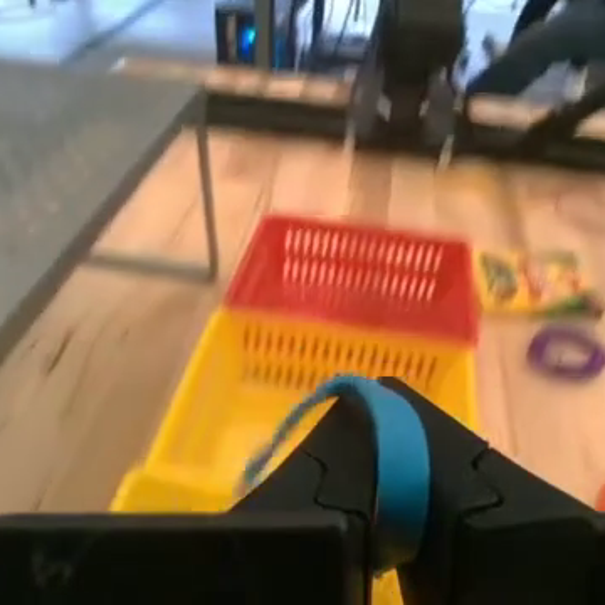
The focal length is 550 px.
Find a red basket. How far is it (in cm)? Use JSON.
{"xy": [357, 276], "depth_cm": 42.0}
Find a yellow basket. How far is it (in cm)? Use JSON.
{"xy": [264, 358], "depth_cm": 33.7}
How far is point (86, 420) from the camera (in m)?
0.326
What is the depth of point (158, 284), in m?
0.423
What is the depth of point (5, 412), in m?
0.326
